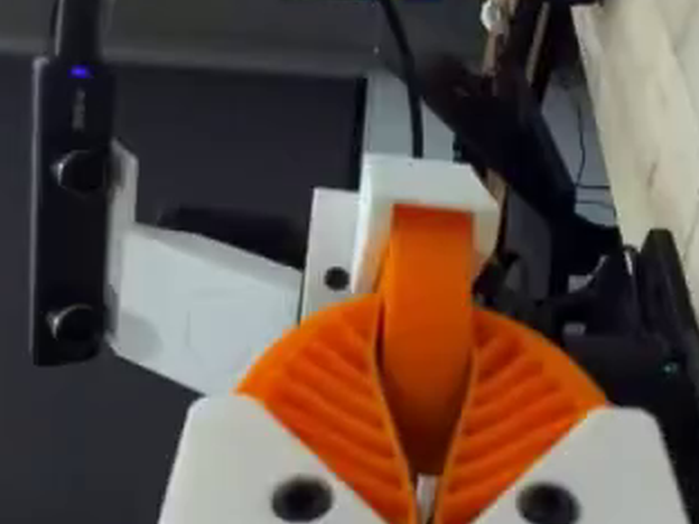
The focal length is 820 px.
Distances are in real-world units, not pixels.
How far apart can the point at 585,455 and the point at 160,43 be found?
375.4 cm

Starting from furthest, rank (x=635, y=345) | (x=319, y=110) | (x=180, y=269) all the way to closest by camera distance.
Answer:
(x=319, y=110), (x=635, y=345), (x=180, y=269)

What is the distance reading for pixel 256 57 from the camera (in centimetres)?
367.1

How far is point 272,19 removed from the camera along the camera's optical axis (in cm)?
349.6

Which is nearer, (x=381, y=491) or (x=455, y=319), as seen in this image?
(x=381, y=491)

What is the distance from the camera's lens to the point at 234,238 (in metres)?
0.351

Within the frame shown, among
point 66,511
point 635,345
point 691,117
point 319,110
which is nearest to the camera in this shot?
point 635,345

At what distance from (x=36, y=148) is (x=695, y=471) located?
1.060 feet

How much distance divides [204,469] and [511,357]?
0.068 m

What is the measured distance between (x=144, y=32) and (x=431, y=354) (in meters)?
3.698

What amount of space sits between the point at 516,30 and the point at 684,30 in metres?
1.168

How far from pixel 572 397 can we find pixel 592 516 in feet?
0.110

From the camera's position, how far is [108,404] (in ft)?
8.068

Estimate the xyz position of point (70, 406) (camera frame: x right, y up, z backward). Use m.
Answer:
(-0.814, -0.425, -2.451)

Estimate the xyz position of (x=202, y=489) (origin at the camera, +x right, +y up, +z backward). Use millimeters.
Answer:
(-24, -38, -139)

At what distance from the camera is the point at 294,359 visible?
17.2 centimetres

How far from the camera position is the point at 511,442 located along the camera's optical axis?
0.154 metres

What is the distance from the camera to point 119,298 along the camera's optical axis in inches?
13.31

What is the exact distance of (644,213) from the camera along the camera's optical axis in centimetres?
51.5

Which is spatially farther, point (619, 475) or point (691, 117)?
point (691, 117)

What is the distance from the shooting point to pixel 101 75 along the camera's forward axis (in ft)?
1.060

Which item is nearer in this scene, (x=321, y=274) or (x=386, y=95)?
(x=321, y=274)

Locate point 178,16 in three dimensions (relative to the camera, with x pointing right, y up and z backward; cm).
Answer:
(-72.0, 103.9, -353.2)
